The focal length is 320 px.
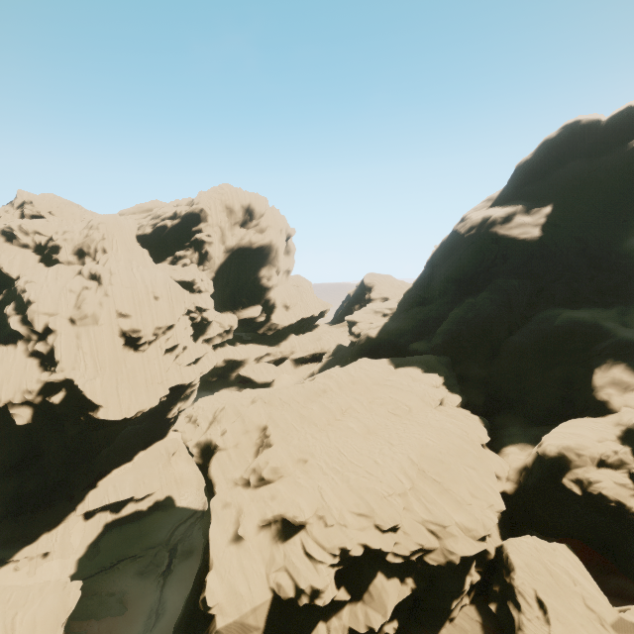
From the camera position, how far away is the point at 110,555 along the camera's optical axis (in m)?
41.0

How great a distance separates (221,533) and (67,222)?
215ft

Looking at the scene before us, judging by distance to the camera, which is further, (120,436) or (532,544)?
(120,436)

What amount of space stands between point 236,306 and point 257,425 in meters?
52.5

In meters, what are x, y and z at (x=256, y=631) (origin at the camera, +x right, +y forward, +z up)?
(-3.46, 17.98, -17.84)

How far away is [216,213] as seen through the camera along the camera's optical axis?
2648 inches

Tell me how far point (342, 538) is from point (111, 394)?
35378mm

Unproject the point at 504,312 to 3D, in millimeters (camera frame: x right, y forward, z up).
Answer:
(22133, 37375, 526)

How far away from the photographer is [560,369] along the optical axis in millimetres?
30141

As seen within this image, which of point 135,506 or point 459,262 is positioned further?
point 135,506

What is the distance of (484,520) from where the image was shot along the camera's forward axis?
19.5 meters

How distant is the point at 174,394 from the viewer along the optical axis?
185 ft

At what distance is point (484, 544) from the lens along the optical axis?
18.7 metres

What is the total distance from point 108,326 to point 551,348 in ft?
184

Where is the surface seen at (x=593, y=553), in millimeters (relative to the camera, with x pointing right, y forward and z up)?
(22969, 26297, -19599)

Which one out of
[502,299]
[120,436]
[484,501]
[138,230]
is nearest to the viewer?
[484,501]

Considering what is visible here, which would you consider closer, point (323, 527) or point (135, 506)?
point (323, 527)

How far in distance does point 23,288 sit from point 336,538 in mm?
56474

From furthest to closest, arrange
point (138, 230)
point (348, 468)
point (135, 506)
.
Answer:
point (138, 230)
point (135, 506)
point (348, 468)

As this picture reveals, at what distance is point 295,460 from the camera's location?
86.5 feet

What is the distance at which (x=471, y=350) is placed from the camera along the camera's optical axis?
38.5 m

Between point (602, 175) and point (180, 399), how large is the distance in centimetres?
7100

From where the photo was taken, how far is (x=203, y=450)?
31875mm
